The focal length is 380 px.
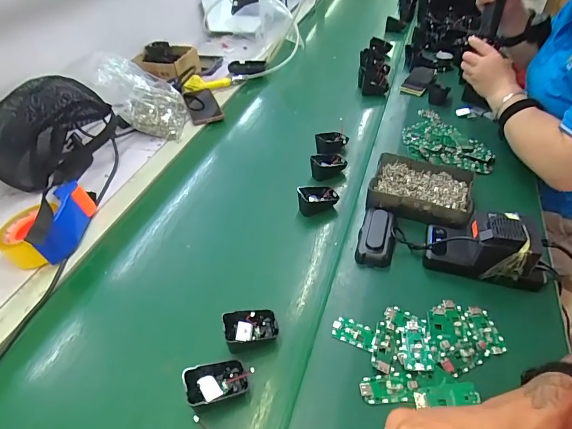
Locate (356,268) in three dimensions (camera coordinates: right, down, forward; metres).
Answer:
(0.104, 0.080, 0.563)

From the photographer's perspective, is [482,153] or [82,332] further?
[482,153]

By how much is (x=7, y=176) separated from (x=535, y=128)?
0.970 meters

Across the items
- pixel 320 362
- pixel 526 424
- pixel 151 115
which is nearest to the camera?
pixel 526 424

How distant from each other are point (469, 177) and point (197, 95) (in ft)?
2.399

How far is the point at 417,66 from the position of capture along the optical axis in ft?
3.326

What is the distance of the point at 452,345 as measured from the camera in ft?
1.505

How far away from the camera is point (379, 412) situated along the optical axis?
0.415 m

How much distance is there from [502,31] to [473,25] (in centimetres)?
45.0

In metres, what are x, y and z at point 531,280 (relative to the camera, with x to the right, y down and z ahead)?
(0.334, 0.090, 0.518)

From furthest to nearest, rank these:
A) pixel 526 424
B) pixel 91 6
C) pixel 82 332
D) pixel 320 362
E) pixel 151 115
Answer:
pixel 91 6, pixel 151 115, pixel 82 332, pixel 320 362, pixel 526 424

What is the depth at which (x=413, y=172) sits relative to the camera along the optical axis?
680 millimetres

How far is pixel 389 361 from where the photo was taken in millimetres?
452

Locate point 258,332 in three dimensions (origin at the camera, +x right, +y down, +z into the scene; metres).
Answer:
(-0.036, 0.151, 0.483)

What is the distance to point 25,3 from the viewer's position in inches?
49.01

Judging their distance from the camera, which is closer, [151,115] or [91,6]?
[151,115]

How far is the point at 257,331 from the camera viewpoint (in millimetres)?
484

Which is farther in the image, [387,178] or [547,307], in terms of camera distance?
[387,178]

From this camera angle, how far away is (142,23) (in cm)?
130.5

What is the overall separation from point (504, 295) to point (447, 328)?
0.361 ft

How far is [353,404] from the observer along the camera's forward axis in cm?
41.8

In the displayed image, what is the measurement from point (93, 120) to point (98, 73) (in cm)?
11.0

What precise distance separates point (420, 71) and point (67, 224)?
2.943ft
